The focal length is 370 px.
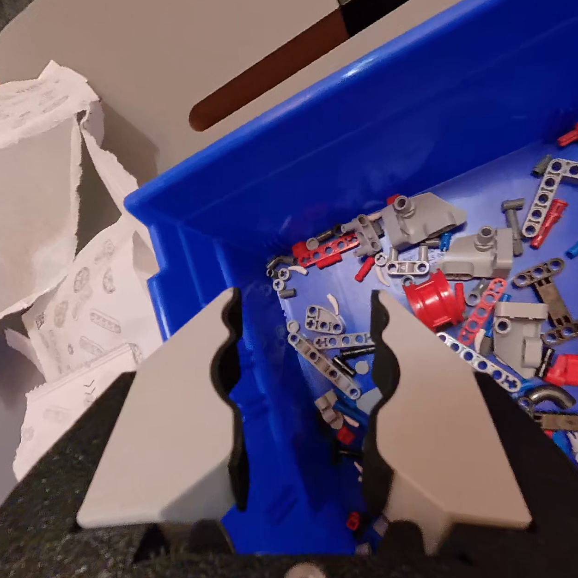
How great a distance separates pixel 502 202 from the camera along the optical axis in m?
0.20

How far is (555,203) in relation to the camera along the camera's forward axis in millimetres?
183

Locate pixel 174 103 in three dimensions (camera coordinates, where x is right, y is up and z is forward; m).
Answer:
(-0.079, 0.126, 0.283)

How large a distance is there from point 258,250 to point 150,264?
6.5 centimetres

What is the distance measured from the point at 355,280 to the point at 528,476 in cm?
16.2

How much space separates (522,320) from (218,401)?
16.8cm

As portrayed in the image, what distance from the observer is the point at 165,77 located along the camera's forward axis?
0.29 m

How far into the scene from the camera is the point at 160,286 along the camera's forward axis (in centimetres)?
15.1

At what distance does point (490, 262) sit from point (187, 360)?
16.5 centimetres

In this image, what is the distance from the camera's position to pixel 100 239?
26.6 cm

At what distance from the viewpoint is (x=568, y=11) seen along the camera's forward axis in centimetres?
12.4

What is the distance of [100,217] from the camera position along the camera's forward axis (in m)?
0.30

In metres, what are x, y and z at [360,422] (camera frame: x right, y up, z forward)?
(0.041, -0.079, 0.204)

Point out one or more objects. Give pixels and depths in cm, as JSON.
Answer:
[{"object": "blue bin", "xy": [465, 90], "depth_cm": 14.6}]

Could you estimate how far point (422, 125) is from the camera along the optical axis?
15.9cm
